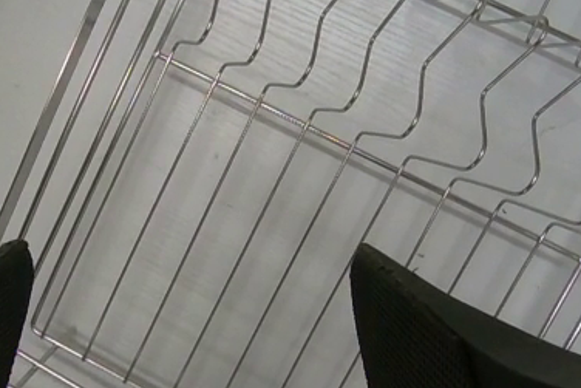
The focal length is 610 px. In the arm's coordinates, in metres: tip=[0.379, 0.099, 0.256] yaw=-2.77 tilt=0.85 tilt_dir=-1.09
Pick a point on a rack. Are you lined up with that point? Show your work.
Rack: pixel (374, 40)
Spot straight below the gripper: (253, 198)
Error right in the image ~ 0.074 m
Error up in the image ~ 0.098 m
Image right, in the arm's axes = (cos(yaw), sin(yaw)) = (cos(-2.77), sin(-2.77)) = (-0.932, -0.363)
Image up, in the arm's axes = (-sin(yaw), cos(yaw)) = (0.363, -0.932)
Move = error right * image right + error up * image up = 0.074 * (-0.932, -0.363) + 0.098 * (0.363, -0.932) = (-0.033, -0.118) m
New position = tip + move = (0.379, 0.099) + (-0.033, -0.118) = (0.346, -0.019) m
Length of the move = sqrt((-0.033)**2 + (-0.118)**2) = 0.123 m
Lined up (within 0.02 m)? 0.123 >= 0.02, so no
